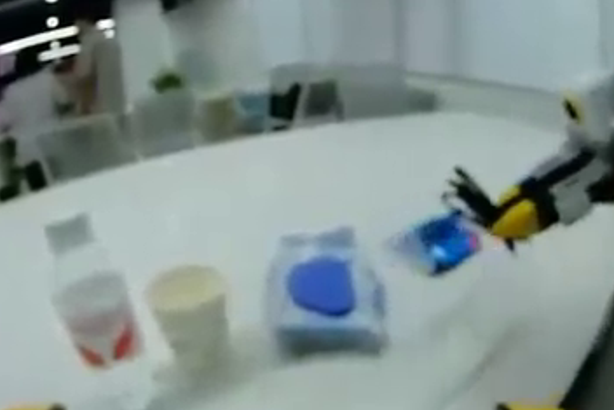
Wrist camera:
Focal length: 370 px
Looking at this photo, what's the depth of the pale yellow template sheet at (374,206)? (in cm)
no pale yellow template sheet in this image

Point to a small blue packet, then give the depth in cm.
(438,241), 48.1 centimetres

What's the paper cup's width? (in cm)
around 6.3 centimetres

